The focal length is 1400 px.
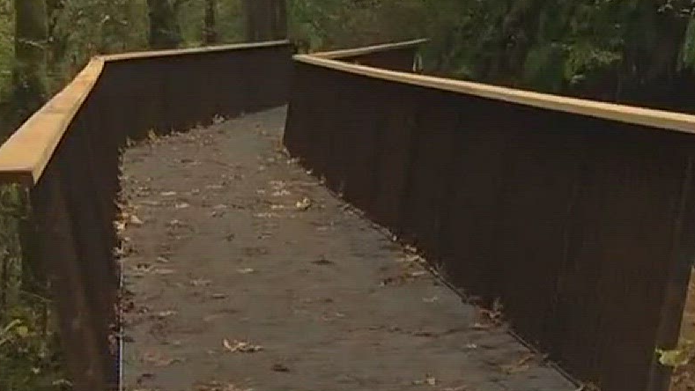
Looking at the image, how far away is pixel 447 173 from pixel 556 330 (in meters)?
2.50

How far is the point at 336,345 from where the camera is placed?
7349mm

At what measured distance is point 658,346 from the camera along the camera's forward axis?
5.51 m

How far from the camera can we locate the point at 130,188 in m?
13.2

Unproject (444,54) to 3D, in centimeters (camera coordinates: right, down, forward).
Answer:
(184, -267, 2661)

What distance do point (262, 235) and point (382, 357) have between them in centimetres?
383

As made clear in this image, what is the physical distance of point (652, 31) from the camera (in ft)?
66.2

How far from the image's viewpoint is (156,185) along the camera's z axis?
13.6m

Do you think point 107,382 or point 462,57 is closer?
point 107,382

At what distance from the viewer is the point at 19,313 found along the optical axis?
10734mm

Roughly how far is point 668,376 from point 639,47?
15.3 meters

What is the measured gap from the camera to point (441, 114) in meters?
9.39

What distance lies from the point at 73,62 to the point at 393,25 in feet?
22.5

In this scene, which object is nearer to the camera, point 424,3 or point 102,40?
point 424,3

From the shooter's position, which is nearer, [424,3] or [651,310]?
[651,310]

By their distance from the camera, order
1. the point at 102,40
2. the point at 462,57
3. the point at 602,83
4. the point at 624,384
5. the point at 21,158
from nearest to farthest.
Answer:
the point at 21,158
the point at 624,384
the point at 602,83
the point at 462,57
the point at 102,40

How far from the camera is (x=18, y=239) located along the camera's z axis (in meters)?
13.2

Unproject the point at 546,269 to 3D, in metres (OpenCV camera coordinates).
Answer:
(1.00, 0.37, 6.99)

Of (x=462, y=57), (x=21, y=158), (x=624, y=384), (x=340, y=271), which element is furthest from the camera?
(x=462, y=57)

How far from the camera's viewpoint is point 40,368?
376 inches

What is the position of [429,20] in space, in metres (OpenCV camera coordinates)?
(1.60, -3.38, 27.31)

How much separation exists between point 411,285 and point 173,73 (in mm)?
9965

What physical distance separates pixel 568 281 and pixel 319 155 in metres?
7.77
